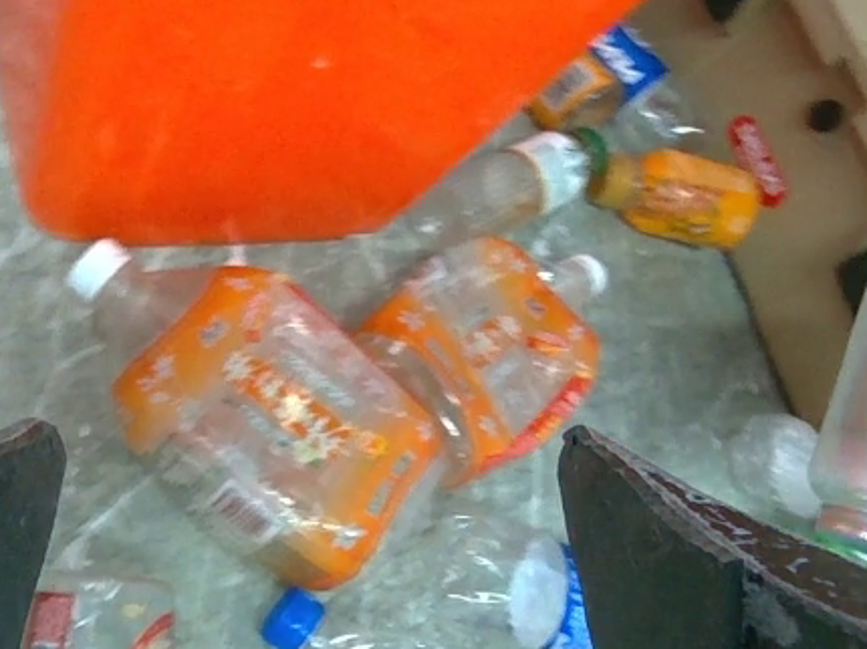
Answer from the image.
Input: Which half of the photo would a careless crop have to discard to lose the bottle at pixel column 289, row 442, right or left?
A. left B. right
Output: A
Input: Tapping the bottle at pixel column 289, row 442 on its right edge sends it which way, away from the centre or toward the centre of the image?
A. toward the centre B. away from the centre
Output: B
